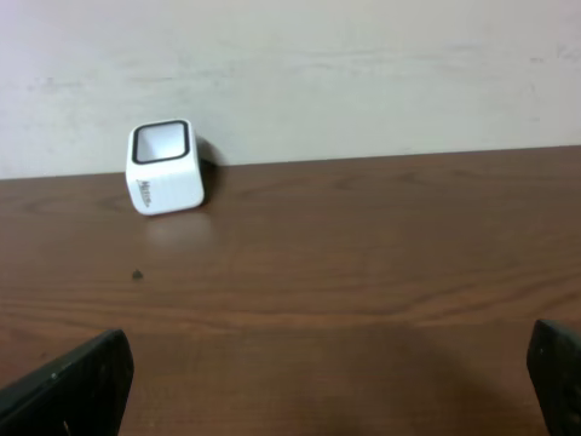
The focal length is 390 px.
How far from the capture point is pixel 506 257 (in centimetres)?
35.4

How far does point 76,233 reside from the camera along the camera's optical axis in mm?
499

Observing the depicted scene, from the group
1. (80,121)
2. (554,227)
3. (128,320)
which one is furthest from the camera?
(80,121)

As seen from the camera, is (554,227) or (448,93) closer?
(554,227)

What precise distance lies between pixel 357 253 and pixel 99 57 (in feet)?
1.452

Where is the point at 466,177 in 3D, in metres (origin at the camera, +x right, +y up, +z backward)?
(0.231, 0.053, -0.496)

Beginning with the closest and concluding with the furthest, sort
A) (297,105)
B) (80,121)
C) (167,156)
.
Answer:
(167,156) < (297,105) < (80,121)

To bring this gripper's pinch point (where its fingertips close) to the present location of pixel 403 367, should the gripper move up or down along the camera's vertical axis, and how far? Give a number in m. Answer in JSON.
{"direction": "down", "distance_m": 0.071}

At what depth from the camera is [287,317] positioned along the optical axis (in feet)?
1.076

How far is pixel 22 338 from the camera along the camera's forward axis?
35.4 cm

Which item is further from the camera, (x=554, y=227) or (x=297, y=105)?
(x=297, y=105)

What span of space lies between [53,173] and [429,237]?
0.593 m

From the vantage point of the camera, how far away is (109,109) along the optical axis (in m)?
0.590

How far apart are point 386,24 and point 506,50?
0.524ft

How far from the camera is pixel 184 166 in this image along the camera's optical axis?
0.481 meters

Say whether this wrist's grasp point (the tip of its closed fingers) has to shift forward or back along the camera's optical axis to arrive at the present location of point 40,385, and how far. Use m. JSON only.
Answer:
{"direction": "back", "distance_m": 0.027}

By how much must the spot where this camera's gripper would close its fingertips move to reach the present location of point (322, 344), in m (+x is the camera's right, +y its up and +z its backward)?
(0.017, -0.062, -0.204)

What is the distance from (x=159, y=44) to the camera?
53.3cm

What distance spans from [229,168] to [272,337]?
1.145ft

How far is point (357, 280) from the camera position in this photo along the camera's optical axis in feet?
1.166

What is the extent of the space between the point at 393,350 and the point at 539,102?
1.430ft

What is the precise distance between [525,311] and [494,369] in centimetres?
6.7

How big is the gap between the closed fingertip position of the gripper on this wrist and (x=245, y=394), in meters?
0.201

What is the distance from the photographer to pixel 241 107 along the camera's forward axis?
566 millimetres

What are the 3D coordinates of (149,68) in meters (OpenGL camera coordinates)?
(-0.191, 0.205, -0.552)

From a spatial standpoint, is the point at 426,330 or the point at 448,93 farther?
the point at 448,93

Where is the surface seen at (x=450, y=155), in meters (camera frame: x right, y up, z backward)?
(0.237, 0.092, -0.560)
